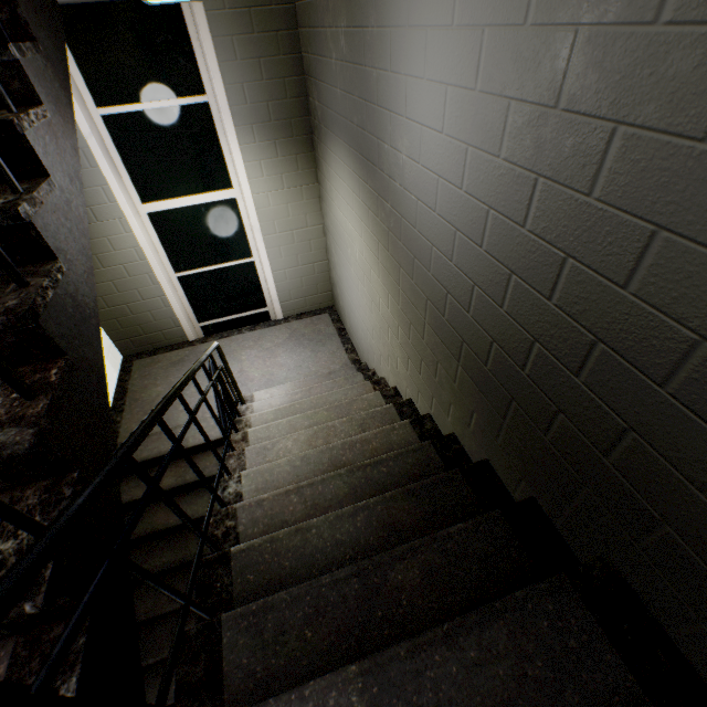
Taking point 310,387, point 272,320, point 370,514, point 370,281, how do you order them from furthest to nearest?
point 272,320 → point 310,387 → point 370,281 → point 370,514

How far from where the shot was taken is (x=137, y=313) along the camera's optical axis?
449 cm

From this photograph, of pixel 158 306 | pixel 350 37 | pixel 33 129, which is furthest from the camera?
pixel 158 306

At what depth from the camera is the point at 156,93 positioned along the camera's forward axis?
3354 millimetres

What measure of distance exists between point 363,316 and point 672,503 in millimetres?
2963

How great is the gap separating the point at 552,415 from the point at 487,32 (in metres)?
1.29

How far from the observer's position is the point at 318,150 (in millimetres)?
3715

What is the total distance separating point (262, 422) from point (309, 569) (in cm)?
181

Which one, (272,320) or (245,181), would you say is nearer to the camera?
(245,181)

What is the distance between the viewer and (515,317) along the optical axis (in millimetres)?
1349

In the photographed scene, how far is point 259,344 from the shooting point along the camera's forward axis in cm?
482

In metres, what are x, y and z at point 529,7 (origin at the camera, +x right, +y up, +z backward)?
(0.48, 0.93, -0.95)

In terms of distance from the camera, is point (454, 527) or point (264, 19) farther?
point (264, 19)

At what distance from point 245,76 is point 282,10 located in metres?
0.61

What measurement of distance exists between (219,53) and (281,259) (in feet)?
6.78

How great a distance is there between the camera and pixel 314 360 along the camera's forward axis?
178 inches

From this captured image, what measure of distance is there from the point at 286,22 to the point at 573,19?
337 cm

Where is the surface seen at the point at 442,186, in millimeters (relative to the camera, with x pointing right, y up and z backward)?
(402, 757, -1600)

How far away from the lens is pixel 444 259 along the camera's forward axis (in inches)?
69.0

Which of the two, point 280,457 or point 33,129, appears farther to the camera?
point 280,457

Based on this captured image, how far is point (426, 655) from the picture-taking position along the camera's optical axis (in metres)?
1.05

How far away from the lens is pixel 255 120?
3.58 meters

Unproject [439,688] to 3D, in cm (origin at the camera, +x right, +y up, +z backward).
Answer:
(24, -95, -100)
